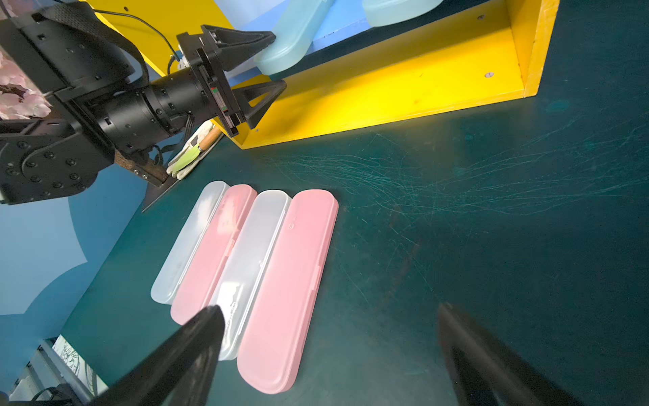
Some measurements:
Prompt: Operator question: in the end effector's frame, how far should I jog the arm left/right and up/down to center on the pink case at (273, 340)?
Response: 2.4 inches left, 6.4 inches down.

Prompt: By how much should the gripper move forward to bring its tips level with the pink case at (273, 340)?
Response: About 3.7 inches.

